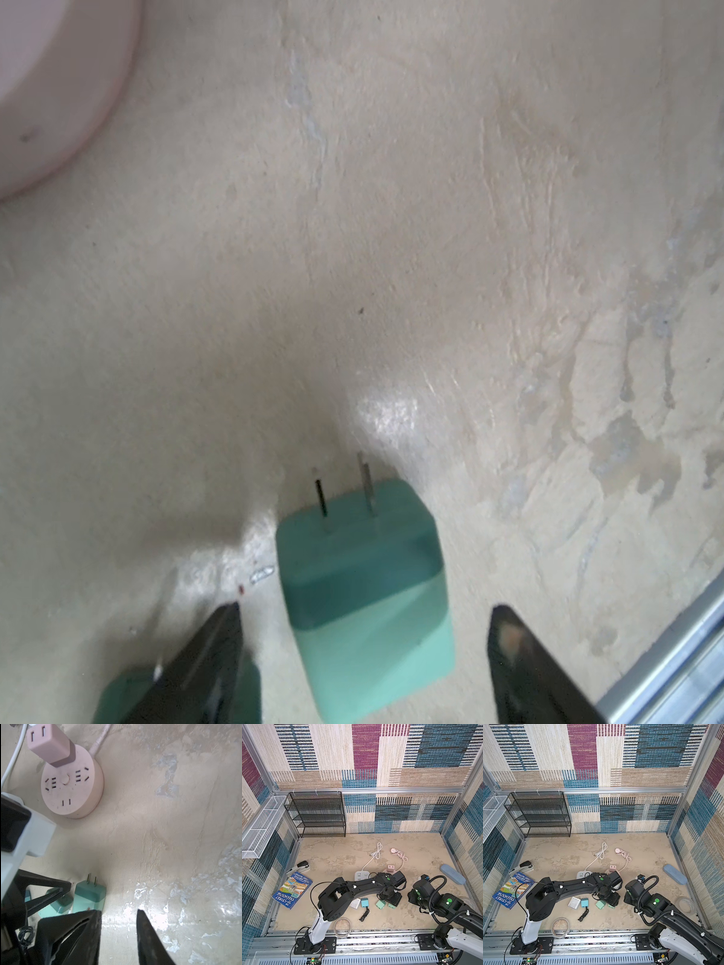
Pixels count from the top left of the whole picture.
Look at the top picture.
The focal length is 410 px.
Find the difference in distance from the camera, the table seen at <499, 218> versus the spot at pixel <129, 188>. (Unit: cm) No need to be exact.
The table seen at <499, 218> is farther from the camera than the spot at pixel <129, 188> by 3 cm.
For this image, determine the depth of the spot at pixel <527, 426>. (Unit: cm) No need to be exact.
The photo places the spot at pixel <527, 426> at a depth of 14 cm.
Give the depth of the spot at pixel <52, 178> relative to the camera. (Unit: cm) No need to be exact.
Relative to the camera, the spot at pixel <52, 178> sits at a depth of 9 cm.
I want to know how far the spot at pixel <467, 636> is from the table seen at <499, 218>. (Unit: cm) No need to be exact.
Straight-line distance, the spot at pixel <467, 636> to the table seen at <499, 218>: 13 cm.
